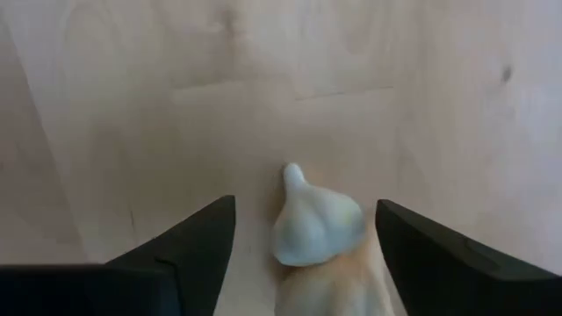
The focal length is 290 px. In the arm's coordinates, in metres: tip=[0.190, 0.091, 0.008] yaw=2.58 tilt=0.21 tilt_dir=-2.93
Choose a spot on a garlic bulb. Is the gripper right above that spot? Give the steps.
Garlic bulb: pixel (313, 226)
Where the gripper would land: (309, 208)
Offset right in the picture ≈ -0.001 m
Offset up in the picture ≈ -0.003 m
Picture right, in the arm's axes = (cos(yaw), sin(yaw)) = (cos(2.58), sin(2.58)) = (-0.846, 0.533)
Picture up, in the arm's axes = (-sin(yaw), cos(yaw)) = (-0.533, -0.846)
Move = offset right * picture right + offset up * picture up = -0.001 * (-0.846, 0.533) + (-0.003) * (-0.533, -0.846) = (0.002, 0.002) m
New position = tip + move = (0.190, 0.091) + (0.002, 0.002) = (0.192, 0.093) m
Distance to move = sqrt(0.002^2 + 0.002^2) = 0.003 m
Lined up (within 0.02 m)? 0.003 < 0.02, so yes
